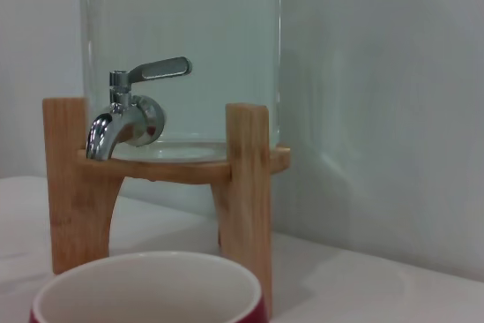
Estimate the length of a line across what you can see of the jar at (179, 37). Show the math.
Real size ≈ 14.3 cm
Endpoints: (83, 37), (279, 37)
Apparent size = 279 - 83 = 196 px
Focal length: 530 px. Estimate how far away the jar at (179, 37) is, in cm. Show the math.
Distance = focal length · real size / apparent size = 530 · 14.3 / 196 = 38.7 cm
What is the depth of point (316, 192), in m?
0.527
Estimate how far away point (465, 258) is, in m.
0.443
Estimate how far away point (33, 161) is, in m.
0.842
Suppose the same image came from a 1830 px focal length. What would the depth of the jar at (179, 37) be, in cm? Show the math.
Distance = focal length · real size / apparent size = 1830 · 14.3 / 196 = 133.5 cm
